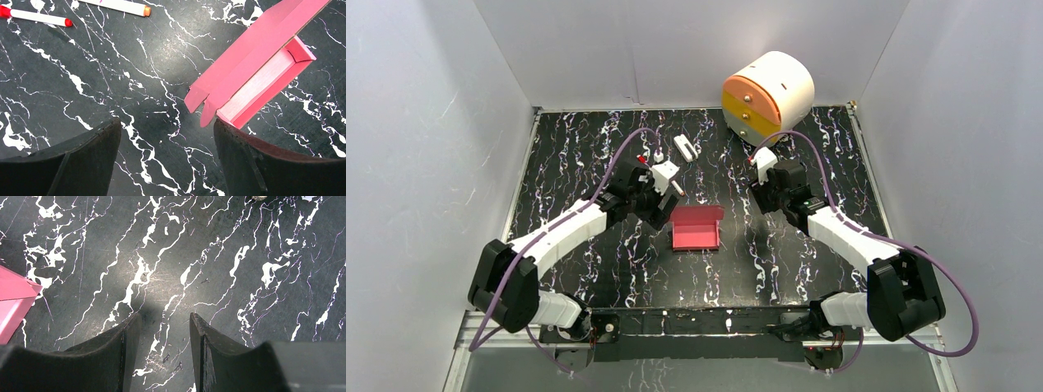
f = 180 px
Operator question: is the red-capped marker at (37, 17) to the gripper's left in this view?
(A) No
(B) Yes
-> (B) Yes
Along the tool's pointing axis, how far past the tip is the red-capped marker at (37, 17)?
(A) 81 millimeters
(B) 136 millimeters
-> (B) 136 millimeters
